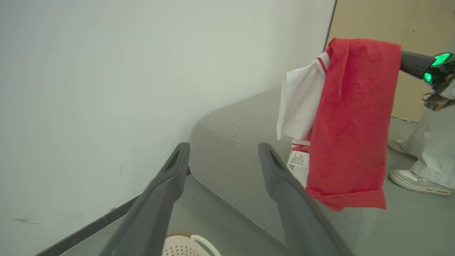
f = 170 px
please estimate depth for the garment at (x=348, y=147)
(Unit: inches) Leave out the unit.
8.5
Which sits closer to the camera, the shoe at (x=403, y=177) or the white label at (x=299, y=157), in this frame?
white label
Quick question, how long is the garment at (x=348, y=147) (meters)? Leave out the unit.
0.217
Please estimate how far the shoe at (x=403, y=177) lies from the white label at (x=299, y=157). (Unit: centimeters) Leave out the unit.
86.9
